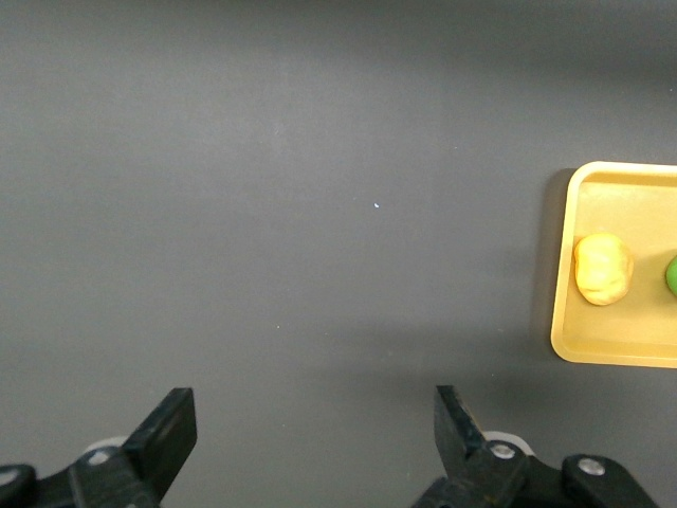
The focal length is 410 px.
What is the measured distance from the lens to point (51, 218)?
0.560 metres

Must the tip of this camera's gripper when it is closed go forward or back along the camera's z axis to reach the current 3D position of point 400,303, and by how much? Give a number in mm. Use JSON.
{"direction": "forward", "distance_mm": 402}

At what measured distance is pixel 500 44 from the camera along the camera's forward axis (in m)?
0.528

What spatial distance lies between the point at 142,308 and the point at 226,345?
12.9 centimetres

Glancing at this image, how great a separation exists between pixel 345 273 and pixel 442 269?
5.24 inches

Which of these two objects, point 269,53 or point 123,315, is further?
point 123,315

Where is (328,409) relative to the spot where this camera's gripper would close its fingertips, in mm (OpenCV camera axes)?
(-9, 153, 420)

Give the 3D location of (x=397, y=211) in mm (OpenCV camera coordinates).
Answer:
(74, -64, 553)

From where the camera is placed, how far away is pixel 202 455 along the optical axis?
0.595 meters

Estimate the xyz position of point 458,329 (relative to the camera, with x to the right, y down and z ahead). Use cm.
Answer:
(16.2, 9.9, 56.9)

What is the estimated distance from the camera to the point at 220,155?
54.8 cm

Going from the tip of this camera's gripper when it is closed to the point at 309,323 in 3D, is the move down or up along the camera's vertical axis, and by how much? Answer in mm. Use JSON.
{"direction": "down", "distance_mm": 28}

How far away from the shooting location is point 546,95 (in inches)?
21.01

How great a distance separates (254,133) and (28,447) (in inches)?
22.15

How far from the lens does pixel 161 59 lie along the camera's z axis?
0.536 metres

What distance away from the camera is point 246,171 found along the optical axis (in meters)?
0.550

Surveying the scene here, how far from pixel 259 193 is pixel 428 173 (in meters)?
0.228

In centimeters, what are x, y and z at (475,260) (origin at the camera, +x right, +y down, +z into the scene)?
(18.2, 0.3, 55.8)

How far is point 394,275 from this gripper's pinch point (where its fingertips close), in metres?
0.408

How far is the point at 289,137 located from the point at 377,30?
0.585 ft

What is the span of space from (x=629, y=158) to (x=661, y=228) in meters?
0.104

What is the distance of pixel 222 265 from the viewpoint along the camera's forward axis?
0.564 m

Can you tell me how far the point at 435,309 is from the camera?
1.858 ft
